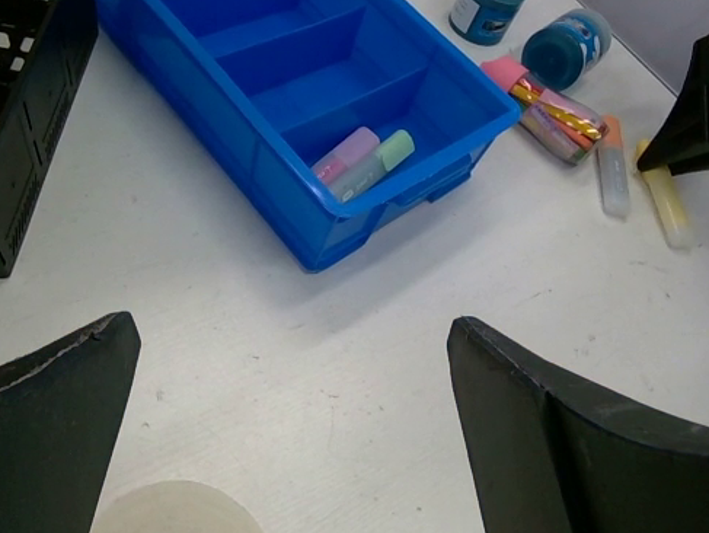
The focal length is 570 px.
(1) What's the depth to the surface at (580, 85)?
1. 35.9cm
2. 63.7cm
3. 200.9cm
4. 113.2cm
Solution: 2. 63.7cm
(2) Find out if the surface at (703, 47) is farther than 30cm from the camera
1. No
2. Yes
Solution: 2. Yes
(3) Looking at this photo, what's the depth of the surface at (166, 437)?
1. 148.4cm
2. 90.4cm
3. 33.5cm
4. 55.0cm
Solution: 3. 33.5cm
